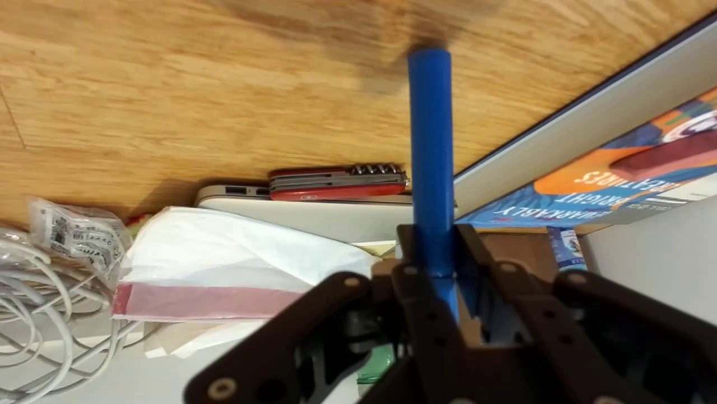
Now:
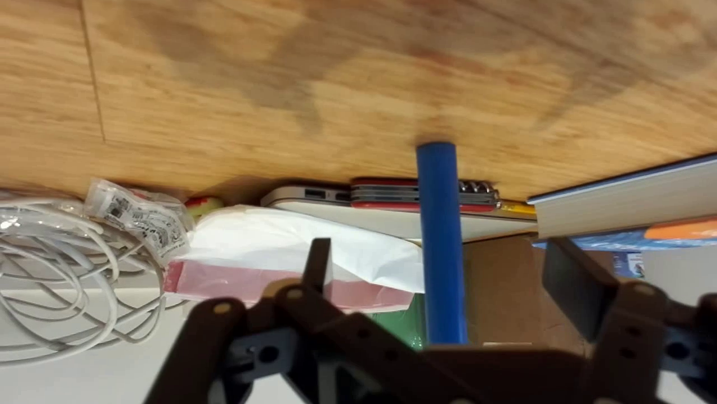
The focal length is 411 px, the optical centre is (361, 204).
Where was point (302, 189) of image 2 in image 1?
[223, 187]
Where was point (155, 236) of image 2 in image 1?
[100, 259]
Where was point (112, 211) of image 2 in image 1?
[56, 237]
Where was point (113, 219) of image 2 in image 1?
[59, 247]
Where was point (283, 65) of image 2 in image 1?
[142, 40]
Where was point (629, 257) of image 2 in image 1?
[563, 234]
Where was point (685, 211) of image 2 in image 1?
[558, 159]
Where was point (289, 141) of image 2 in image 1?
[188, 129]
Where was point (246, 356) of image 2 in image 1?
on the gripper
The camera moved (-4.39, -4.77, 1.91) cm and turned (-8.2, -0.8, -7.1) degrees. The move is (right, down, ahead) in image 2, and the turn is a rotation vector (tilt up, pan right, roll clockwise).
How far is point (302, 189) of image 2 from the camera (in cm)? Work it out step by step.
Same point in image 1: (223, 187)
Lens distortion: small
With the camera's turn undone = (223, 187) rotated by (8.2, 0.8, 7.1) degrees = (234, 111)
Parallax in y = 111 - 189 = -78 px
Pixels from centre = 111 - 204 = -93 px
Depth = (focal length * move down - pixels from centre * move ahead) / parallax = (411 * (-4.77) - (-93) * 1.91) / (-78) = (-1960.47 - (-177.63)) / (-78) = -1782.84 / (-78) = 22.9 cm
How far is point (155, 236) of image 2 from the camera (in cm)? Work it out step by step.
Same point in image 1: (100, 259)
Lens distortion: small
With the camera's turn undone = (100, 259) rotated by (8.2, 0.8, 7.1) degrees = (108, 168)
Parallax in y = 168 - 236 = -68 px
Pixels from centre = 168 - 204 = -36 px
Depth = (focal length * move down - pixels from centre * move ahead) / parallax = (411 * (-4.77) - (-36) * 1.91) / (-68) = (-1960.47 - (-68.76)) / (-68) = -1891.71 / (-68) = 27.8 cm
